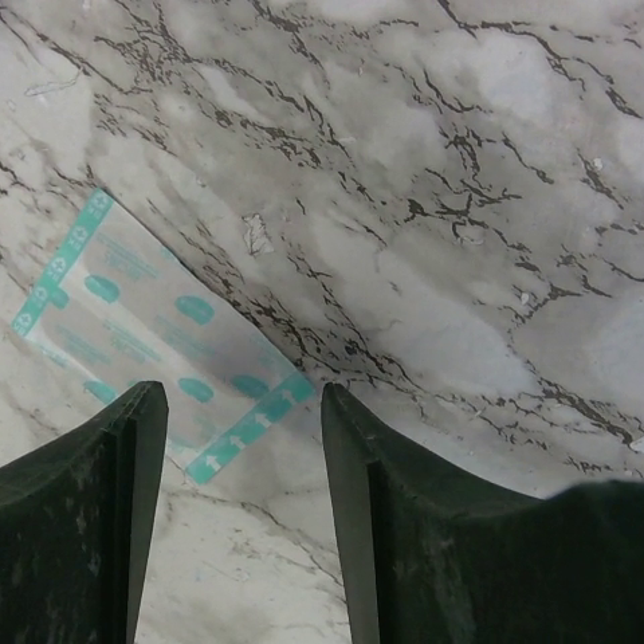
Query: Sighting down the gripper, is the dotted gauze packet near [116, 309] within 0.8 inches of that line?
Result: no
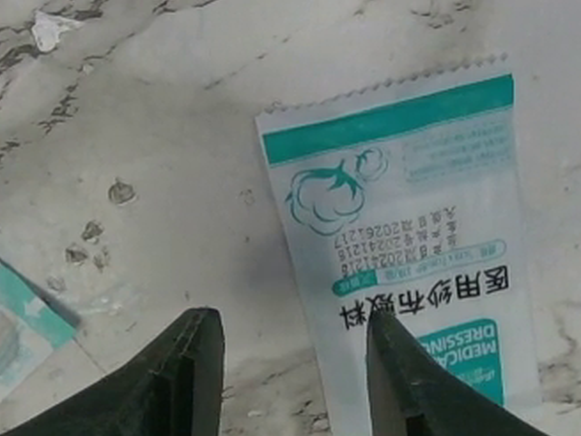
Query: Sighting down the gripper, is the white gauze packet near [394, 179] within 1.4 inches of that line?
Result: yes
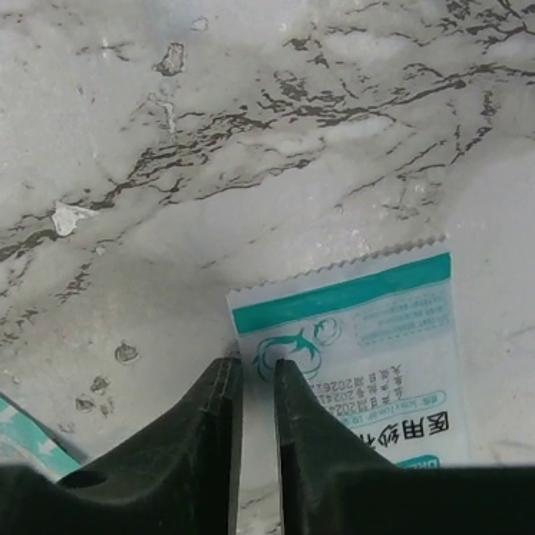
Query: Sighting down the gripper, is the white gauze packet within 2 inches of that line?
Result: yes
